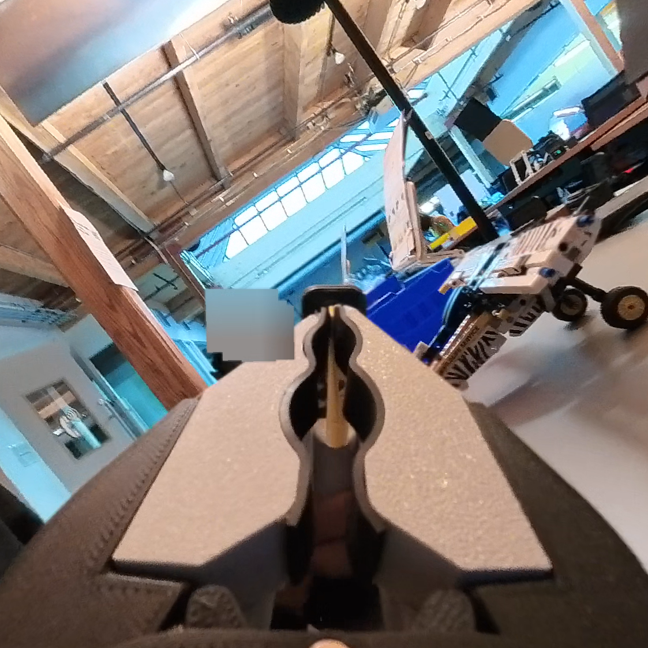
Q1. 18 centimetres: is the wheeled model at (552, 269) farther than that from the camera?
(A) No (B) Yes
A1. B

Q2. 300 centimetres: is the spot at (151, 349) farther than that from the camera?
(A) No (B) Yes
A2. A

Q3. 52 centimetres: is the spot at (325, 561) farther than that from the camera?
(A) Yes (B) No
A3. B

